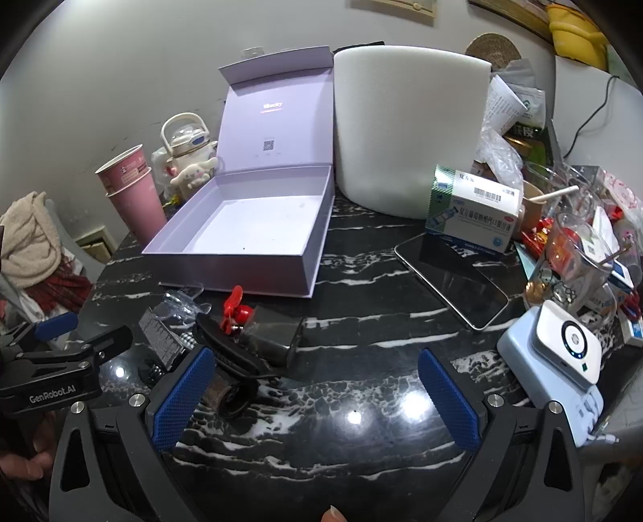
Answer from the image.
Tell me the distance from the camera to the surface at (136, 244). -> 395 millimetres
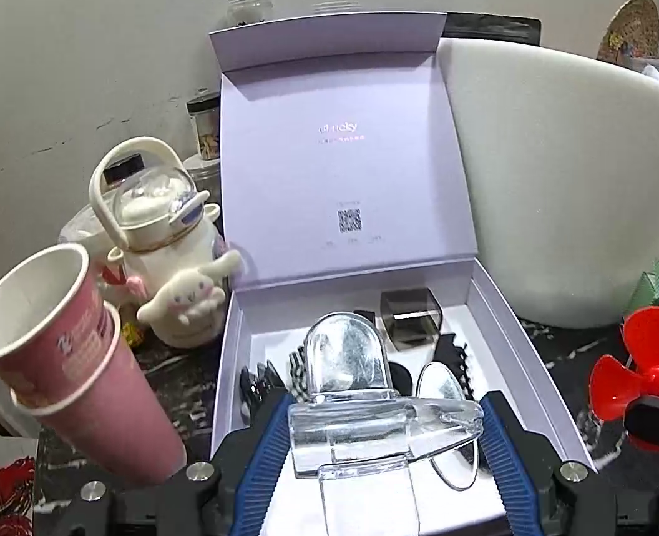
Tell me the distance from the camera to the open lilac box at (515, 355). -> 261 millimetres
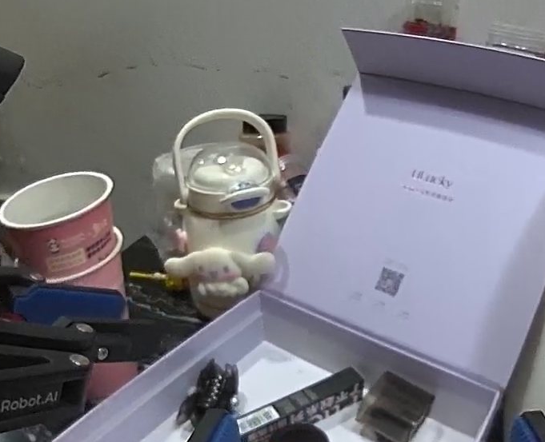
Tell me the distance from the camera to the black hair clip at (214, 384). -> 363 millimetres
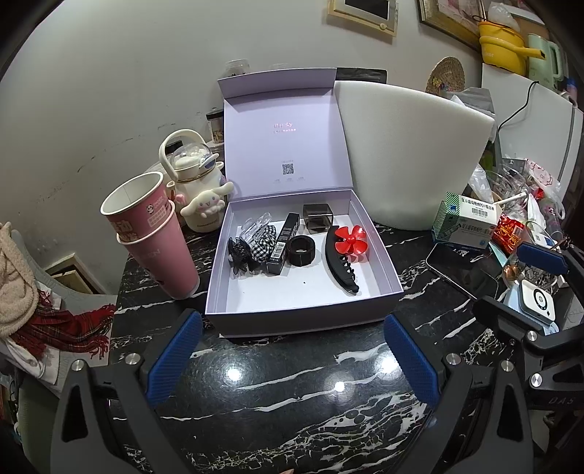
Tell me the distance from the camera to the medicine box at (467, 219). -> 285 millimetres
